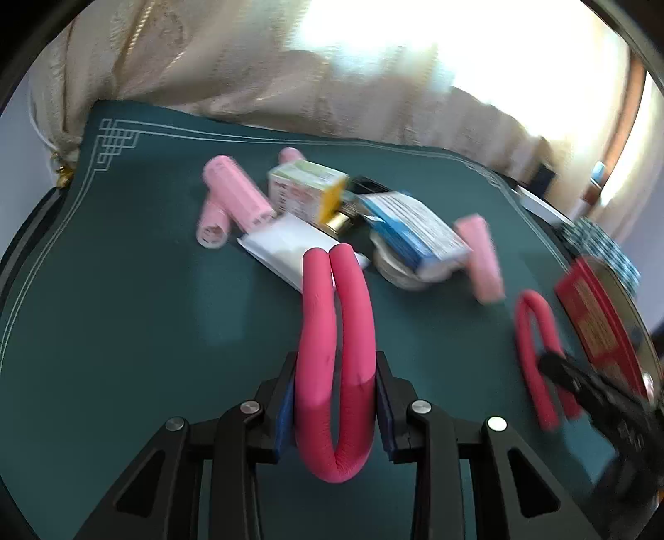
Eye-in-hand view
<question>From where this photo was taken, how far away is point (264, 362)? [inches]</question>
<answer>5.5 inches.</answer>
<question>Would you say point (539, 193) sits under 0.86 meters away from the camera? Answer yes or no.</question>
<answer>Yes.</answer>
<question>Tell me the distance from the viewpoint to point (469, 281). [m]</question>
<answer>0.212 meters.</answer>
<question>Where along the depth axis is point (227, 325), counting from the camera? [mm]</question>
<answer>150 millimeters.</answer>
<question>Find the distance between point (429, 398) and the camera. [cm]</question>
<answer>13.9 centimeters.</answer>
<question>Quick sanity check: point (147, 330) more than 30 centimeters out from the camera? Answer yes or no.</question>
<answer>No.</answer>
